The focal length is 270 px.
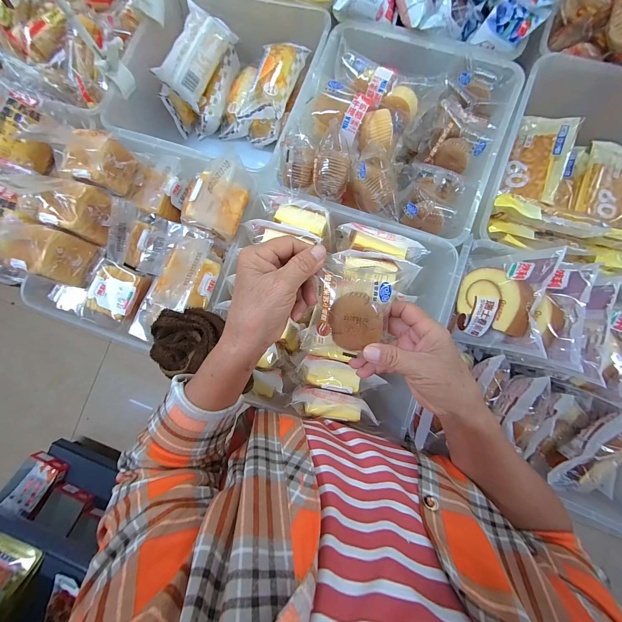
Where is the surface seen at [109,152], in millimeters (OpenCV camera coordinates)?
(-268, -211, 357)

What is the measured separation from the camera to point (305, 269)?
0.743 feet

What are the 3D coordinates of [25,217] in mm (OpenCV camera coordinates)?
(-376, -123, 354)

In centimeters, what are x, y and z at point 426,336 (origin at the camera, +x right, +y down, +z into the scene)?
(10.5, 2.3, 24.5)

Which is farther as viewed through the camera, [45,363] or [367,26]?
[45,363]

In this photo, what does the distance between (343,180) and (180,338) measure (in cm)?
29.3

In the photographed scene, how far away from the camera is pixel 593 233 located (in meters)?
0.319

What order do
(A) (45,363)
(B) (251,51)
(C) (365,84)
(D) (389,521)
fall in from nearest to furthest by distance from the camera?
(D) (389,521) → (C) (365,84) → (B) (251,51) → (A) (45,363)

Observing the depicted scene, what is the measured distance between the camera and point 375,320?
24.2 centimetres

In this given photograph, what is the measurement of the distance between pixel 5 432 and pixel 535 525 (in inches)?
68.57

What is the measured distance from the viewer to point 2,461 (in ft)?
3.561

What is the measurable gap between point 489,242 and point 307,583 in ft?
1.287

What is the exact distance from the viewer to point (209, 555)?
15.7 cm

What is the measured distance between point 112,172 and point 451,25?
1.675 ft

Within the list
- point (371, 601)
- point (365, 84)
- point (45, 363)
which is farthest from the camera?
point (45, 363)

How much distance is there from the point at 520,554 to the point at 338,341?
205mm

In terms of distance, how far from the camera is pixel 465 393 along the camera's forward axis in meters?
0.226

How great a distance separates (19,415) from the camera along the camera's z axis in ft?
3.800

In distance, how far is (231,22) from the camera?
0.439m

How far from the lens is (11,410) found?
1.149m

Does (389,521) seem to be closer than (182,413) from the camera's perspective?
Yes

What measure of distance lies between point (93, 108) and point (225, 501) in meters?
0.536

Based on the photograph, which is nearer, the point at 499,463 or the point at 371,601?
the point at 371,601
